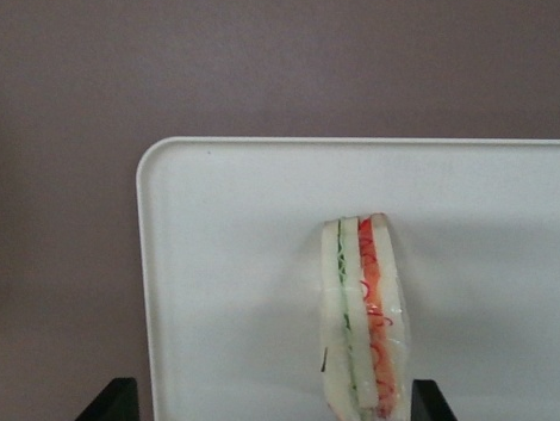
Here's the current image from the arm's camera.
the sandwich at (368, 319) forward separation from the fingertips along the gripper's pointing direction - 5 in.
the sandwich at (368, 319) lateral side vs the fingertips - Right.
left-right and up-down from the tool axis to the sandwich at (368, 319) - 2 in right and 1 in down.
